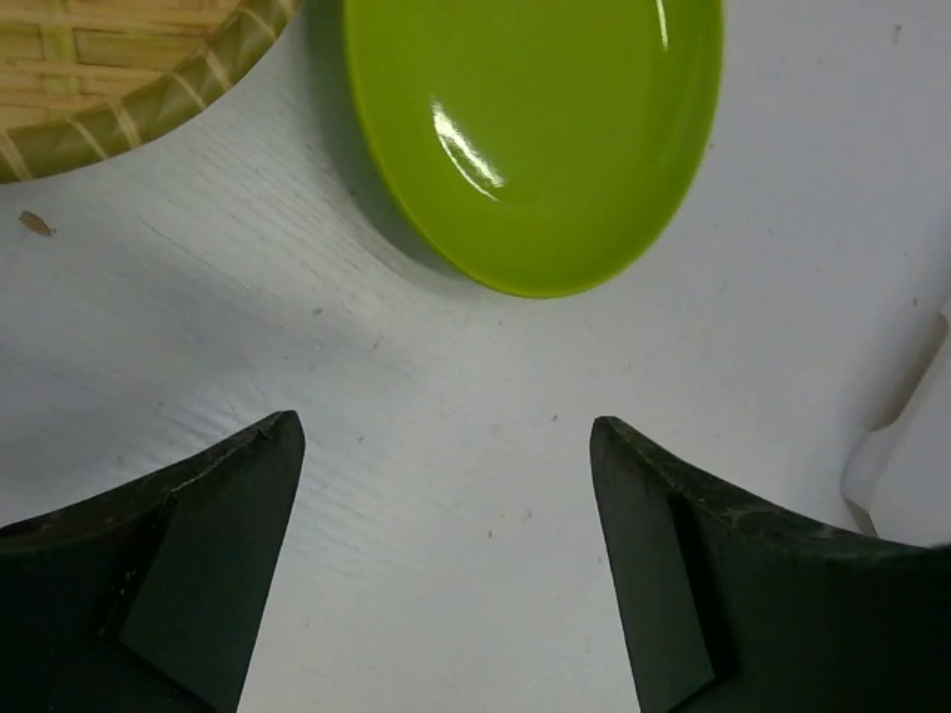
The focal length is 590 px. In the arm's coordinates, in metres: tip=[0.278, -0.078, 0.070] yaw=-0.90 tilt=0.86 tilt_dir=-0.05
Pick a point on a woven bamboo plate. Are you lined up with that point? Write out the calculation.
Woven bamboo plate: pixel (100, 75)
Where the gripper would land, going straight down: (355, 380)
Error right in the image ~ -0.061 m
Error up in the image ~ 0.081 m
Image right, in the arm's axes = (cos(yaw), sin(yaw)) = (cos(-0.90), sin(-0.90)) = (0.622, -0.783)
Image up, in the arm's axes = (-sin(yaw), cos(yaw)) = (0.783, 0.622)
Move = error right * image right + error up * image up = -0.061 * (0.622, -0.783) + 0.081 * (0.783, 0.622) = (0.025, 0.098) m
New position = tip + move = (0.278, -0.078) + (0.025, 0.098) = (0.303, 0.020) m
Distance to move = sqrt(0.025**2 + 0.098**2) = 0.101 m
Lined up (within 0.02 m)? 0.101 >= 0.02, so no
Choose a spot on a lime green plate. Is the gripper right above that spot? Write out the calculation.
Lime green plate: pixel (537, 129)
Where the gripper would land, going straight down: (355, 380)
Error right in the image ~ 0.067 m
Error up in the image ~ 0.078 m
Image right, in the arm's axes = (cos(yaw), sin(yaw)) = (cos(-0.90), sin(-0.90)) = (0.622, -0.783)
Image up, in the arm's axes = (-sin(yaw), cos(yaw)) = (0.783, 0.622)
Move = error right * image right + error up * image up = 0.067 * (0.622, -0.783) + 0.078 * (0.783, 0.622) = (0.103, -0.004) m
New position = tip + move = (0.278, -0.078) + (0.103, -0.004) = (0.381, -0.082) m
Distance to move = sqrt(0.103**2 + (-0.004)**2) = 0.103 m
Lined up (within 0.02 m)? 0.103 >= 0.02, so no
